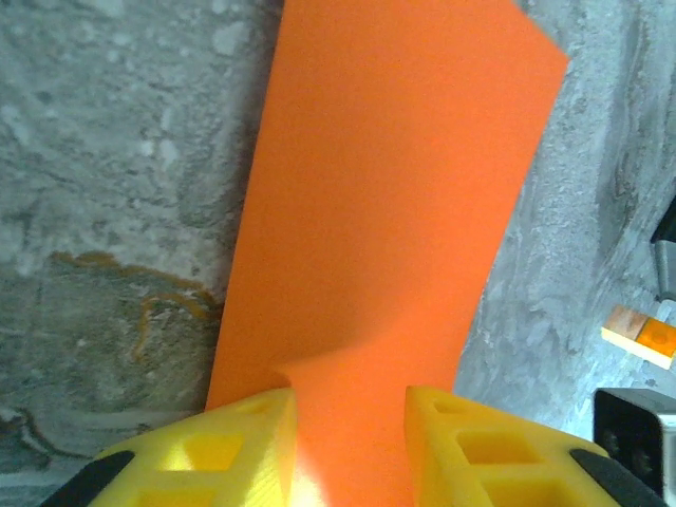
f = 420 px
> How far does the camera sit from the sheet @ <391, 180>, in centimeters? Number only.
8.7
> How far does the camera sit from the spot at pixel <381, 29>, in centimeters? Number only.
7.2
> How far does the camera sit from the spot at pixel <580, 131>, in centimeters? Number only.
14.6
> How far does the camera sit from the spot at pixel <438, 165>, in centimeters? Number only.
9.6
